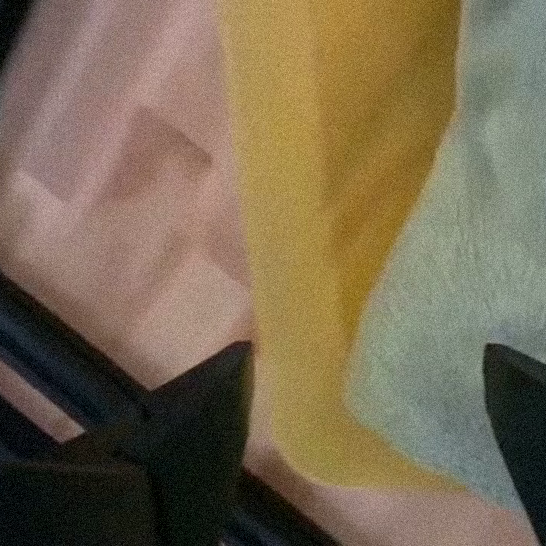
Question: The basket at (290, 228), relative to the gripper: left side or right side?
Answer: left

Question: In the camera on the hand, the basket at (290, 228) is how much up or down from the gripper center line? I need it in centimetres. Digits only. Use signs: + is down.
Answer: -1.0

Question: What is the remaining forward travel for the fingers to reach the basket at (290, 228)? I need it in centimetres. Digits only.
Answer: 8.2

